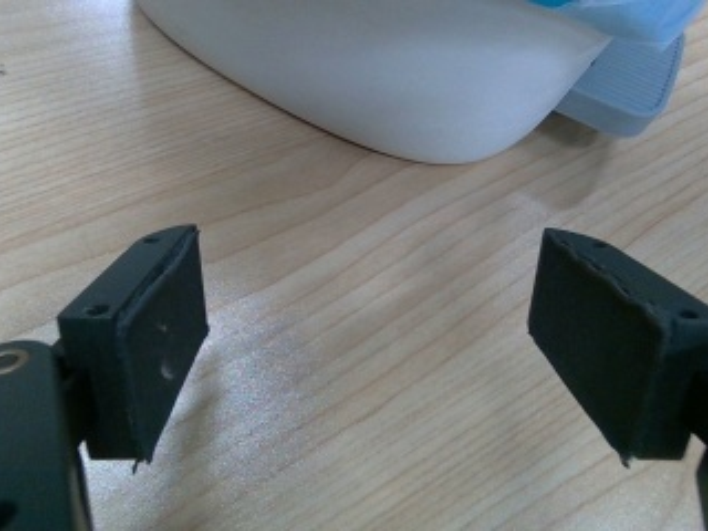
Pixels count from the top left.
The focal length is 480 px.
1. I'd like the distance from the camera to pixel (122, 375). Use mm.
69 mm
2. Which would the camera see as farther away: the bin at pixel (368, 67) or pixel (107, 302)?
The bin at pixel (368, 67)
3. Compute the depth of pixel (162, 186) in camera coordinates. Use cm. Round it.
14 cm
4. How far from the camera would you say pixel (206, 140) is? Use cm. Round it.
16 cm
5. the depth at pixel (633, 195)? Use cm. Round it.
18 cm
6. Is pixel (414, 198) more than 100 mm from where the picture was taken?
Yep
